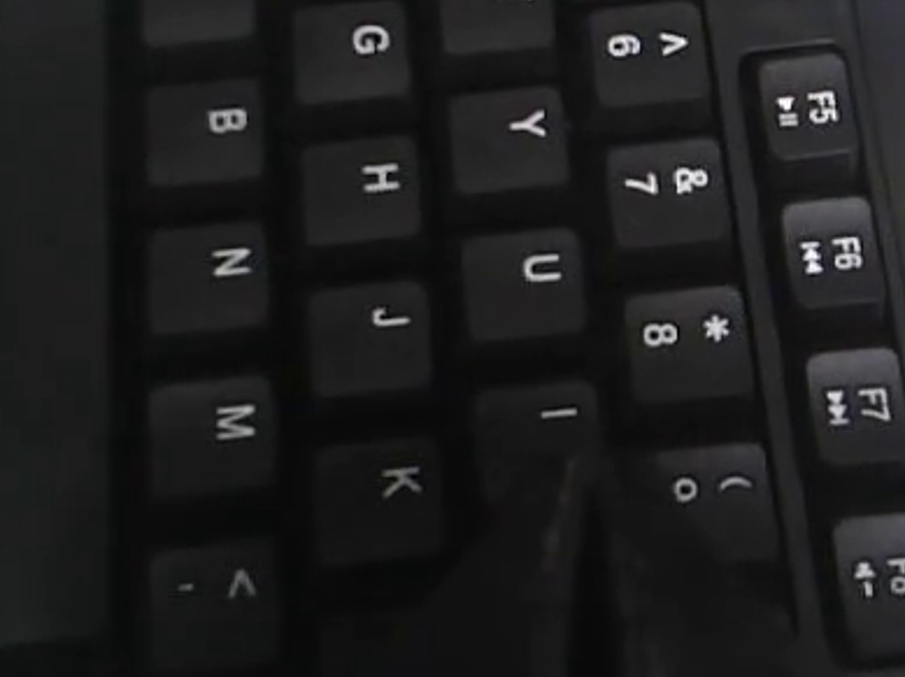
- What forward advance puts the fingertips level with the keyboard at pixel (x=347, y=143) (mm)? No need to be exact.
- 42mm.
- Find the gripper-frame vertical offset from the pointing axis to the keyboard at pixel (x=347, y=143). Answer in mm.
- Shift 39mm up.
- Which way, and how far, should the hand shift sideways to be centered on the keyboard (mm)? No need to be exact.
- Just about 30mm left.
